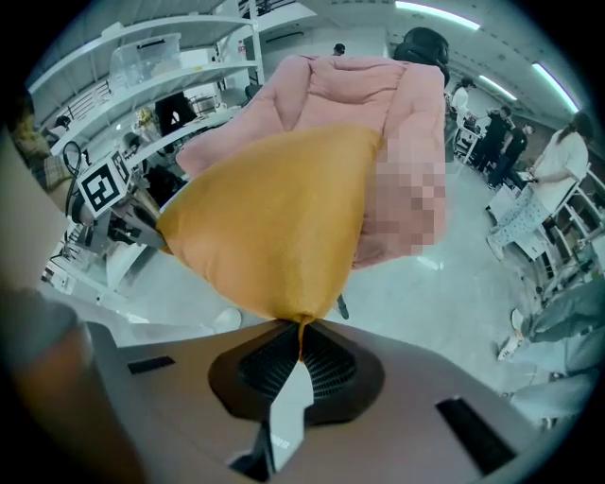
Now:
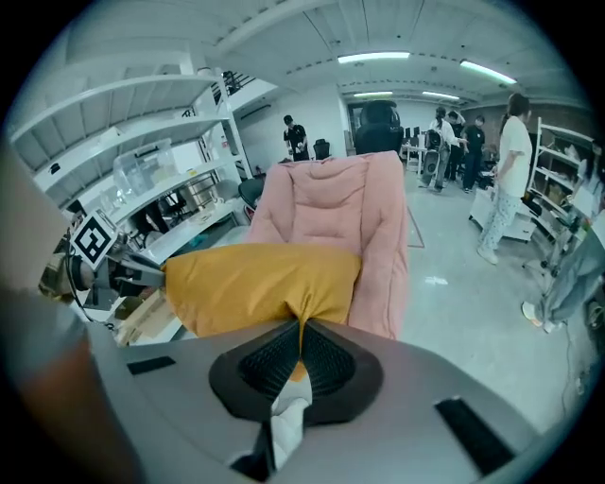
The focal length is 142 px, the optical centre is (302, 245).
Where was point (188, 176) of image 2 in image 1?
[192, 70]
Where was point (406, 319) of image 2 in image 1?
[400, 271]
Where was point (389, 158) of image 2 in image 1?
[430, 69]
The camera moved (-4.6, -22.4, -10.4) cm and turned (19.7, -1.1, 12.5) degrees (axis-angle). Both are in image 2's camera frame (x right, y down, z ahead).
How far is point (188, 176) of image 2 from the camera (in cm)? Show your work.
Match in image 1: (192, 70)
Lens distortion: too large to triangulate
Depth by eye ≈ 82.6 cm
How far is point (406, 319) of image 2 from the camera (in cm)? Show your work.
Match in image 1: (400, 271)
Lens distortion: too large to triangulate
Depth by eye ≈ 73.3 cm
